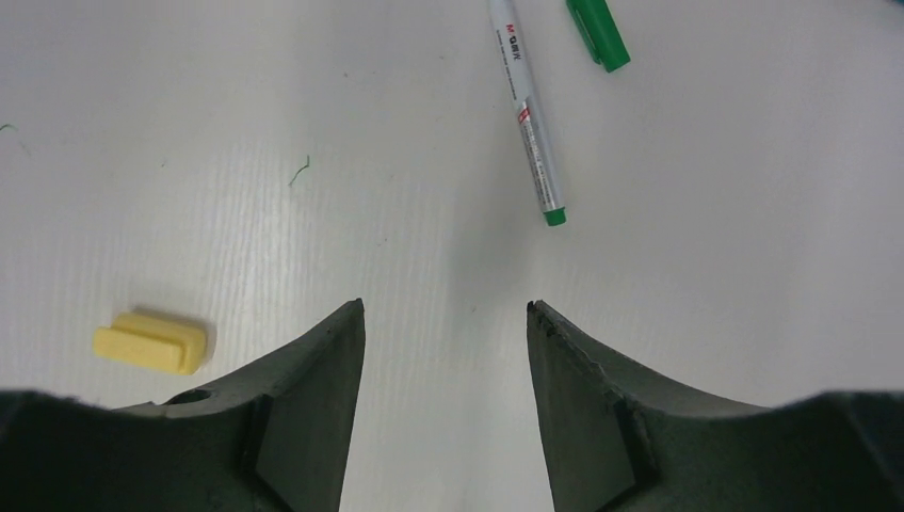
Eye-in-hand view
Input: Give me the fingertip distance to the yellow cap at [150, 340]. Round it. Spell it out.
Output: Fifteen centimetres
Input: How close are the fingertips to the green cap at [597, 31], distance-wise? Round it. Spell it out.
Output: Fourteen centimetres
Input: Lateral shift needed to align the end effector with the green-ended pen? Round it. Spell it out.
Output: Right: four centimetres
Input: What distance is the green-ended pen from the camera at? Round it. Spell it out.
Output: Twenty-one centimetres
